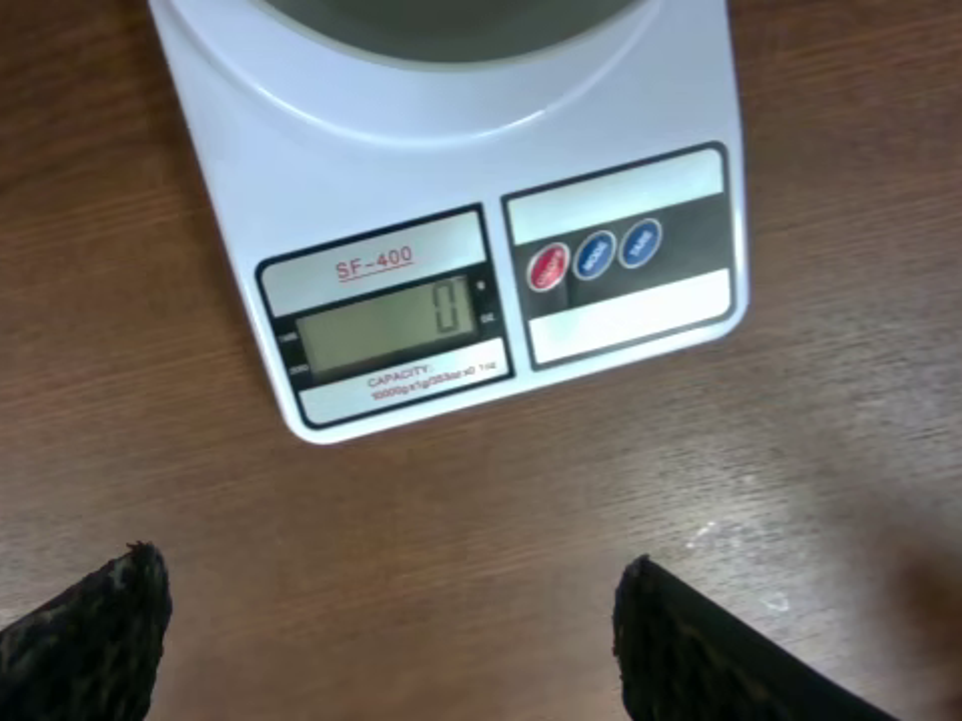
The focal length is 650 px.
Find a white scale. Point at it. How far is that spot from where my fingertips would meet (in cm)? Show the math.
Where the fingertips would meet: at (398, 592), depth ≈ 9.5 cm
White scale: at (471, 151), depth ≈ 18.2 cm
Ahead = object depth − fingertip depth = 18.2 − 9.5 = 8.7 cm
Right of the fingertips ≈ 2.0 cm
Down from the fingertips ≈ -9.3 cm
Distance = √(ahead² + right² + down²) = √(8.7² + 2.0² + (-9.3)²) = 12.9 cm
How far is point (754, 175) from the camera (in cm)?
21.3
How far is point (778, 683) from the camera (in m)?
0.065
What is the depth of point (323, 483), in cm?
22.7
